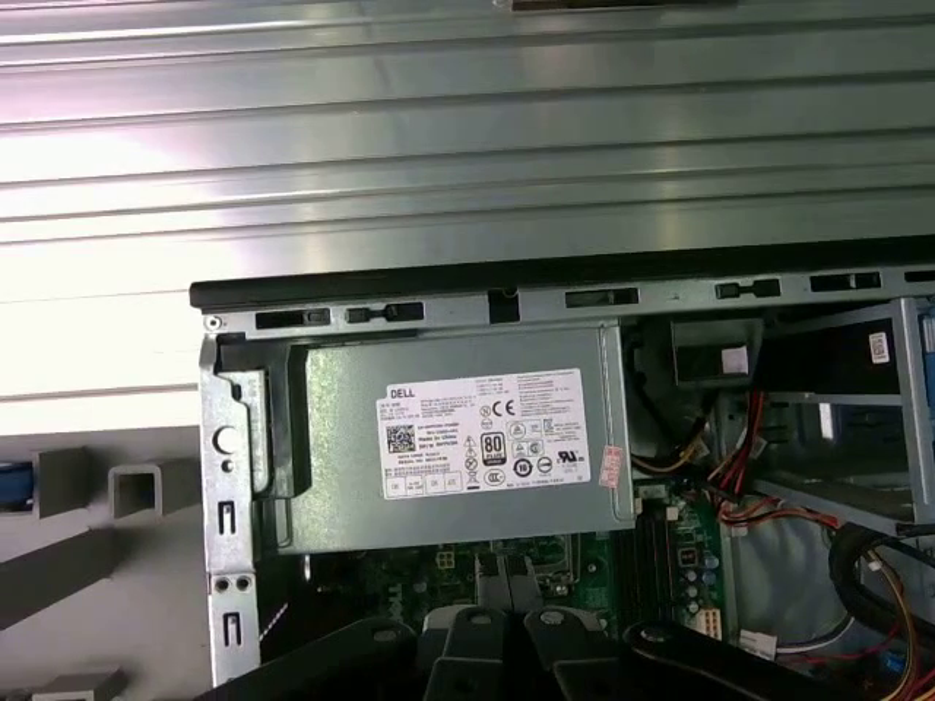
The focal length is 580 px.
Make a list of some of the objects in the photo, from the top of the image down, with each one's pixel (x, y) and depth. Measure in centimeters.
grey metal bracket: [227, 453], 20.0 cm
green motherboard: [668, 565], 34.8 cm
blue plastic part: [894, 662], 35.3 cm

